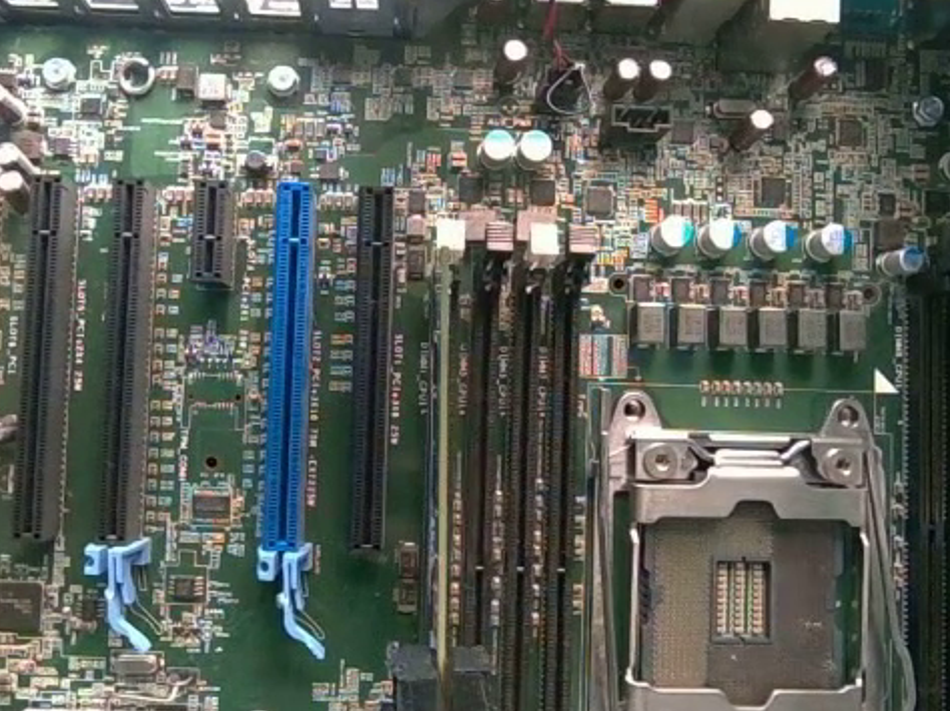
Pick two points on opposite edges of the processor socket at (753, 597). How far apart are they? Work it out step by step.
Actual size ~ 7.5 cm
Endpoints: (596, 593), (889, 602)
Size in the image = sqrt((889 - 596)**2 + (602 - 593)**2) = 293 px
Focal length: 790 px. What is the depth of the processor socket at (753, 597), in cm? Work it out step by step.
Depth = focal length * actual size / size in the image = 790 * 7.5 / 293 = 20.2 cm
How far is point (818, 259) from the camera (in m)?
0.204
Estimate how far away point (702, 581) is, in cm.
19.9
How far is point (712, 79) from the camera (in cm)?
20.9
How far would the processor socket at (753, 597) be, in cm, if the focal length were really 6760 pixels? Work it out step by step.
Depth = focal length * actual size / size in the image = 6760 * 7.5 / 293 = 173.0 cm
